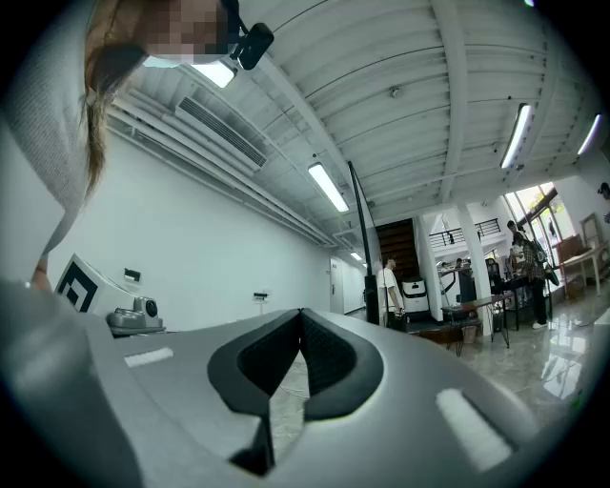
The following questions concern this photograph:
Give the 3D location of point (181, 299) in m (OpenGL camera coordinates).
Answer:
(-1.330, -0.639, -1.226)

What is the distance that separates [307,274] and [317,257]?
0.670 m

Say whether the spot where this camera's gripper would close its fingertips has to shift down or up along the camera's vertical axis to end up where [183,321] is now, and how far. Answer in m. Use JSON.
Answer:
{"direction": "down", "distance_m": 0.822}

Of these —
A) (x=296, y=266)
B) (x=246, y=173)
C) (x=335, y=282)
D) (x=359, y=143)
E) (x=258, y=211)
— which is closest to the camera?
(x=359, y=143)

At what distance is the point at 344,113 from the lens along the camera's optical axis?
1.169m

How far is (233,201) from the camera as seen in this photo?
2.032m

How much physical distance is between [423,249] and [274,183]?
3.319 meters

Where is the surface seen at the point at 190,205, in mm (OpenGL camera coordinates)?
(-1422, 450, -1503)

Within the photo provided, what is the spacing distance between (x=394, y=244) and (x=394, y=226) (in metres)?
0.490

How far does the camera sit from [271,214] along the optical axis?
2493mm

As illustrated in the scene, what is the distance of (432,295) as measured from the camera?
2238mm

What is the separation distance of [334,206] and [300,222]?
725 millimetres

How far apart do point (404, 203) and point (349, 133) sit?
1947 millimetres

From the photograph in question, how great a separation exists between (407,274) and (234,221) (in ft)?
13.918

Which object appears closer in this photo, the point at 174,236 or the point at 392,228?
the point at 174,236

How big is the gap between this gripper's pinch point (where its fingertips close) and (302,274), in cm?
292.4

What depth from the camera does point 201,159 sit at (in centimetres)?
137.8

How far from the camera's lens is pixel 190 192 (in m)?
1.520

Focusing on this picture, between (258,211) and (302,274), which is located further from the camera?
(302,274)

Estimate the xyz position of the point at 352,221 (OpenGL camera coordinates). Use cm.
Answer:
(113.0, 45.9, -323.3)

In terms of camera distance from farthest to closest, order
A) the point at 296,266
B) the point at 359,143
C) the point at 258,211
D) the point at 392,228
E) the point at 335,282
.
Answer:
the point at 335,282, the point at 392,228, the point at 296,266, the point at 258,211, the point at 359,143

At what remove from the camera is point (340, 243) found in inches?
152.51

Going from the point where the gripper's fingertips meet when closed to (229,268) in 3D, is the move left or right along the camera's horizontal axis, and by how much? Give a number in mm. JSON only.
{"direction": "left", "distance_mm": 980}

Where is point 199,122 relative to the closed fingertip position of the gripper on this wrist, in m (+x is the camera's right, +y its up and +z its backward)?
(-1.071, 1.287, -0.929)

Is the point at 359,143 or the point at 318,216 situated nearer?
the point at 359,143

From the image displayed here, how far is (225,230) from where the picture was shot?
6.054ft

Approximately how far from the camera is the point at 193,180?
5.140ft
